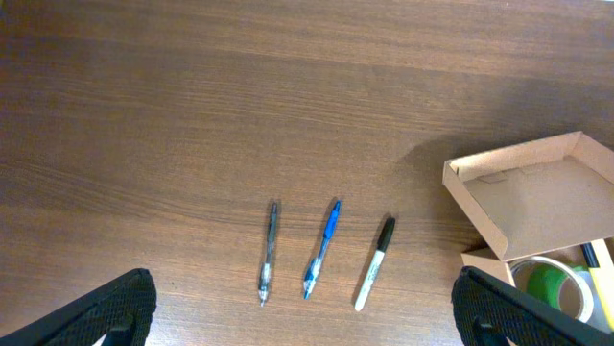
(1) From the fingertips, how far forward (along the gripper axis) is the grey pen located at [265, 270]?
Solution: roughly 26.4 centimeters
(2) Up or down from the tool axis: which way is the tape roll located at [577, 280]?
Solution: down
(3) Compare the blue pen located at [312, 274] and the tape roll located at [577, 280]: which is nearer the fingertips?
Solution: the blue pen
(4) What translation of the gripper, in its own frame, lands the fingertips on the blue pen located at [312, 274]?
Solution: 0.6 centimeters to the right, then 24.7 centimeters down, then 25.9 centimeters forward
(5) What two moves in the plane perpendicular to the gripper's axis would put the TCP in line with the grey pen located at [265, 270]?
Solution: 6.1 centimeters to the left, then 24.5 centimeters down
